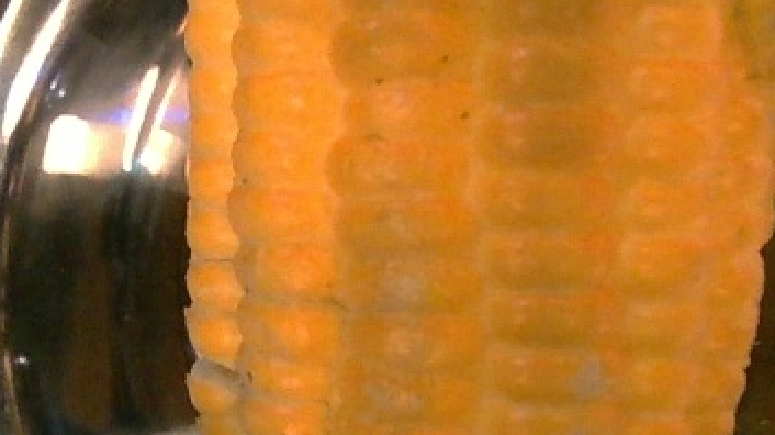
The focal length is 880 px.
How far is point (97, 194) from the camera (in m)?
0.25
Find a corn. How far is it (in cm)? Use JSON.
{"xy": [490, 150], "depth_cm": 5.9}
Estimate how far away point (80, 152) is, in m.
0.25
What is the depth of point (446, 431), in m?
0.06
